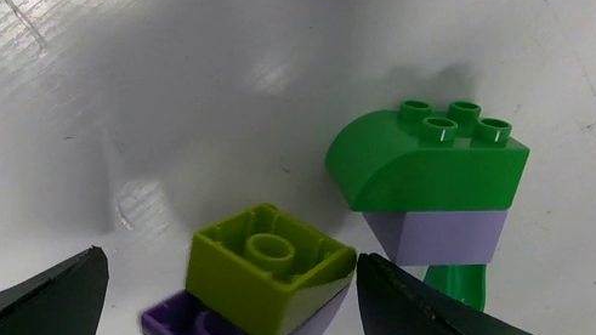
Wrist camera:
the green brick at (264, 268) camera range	0.127 m
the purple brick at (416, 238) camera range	0.139 m
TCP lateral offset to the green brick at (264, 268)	right by 0.010 m
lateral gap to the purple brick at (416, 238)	right by 0.055 m
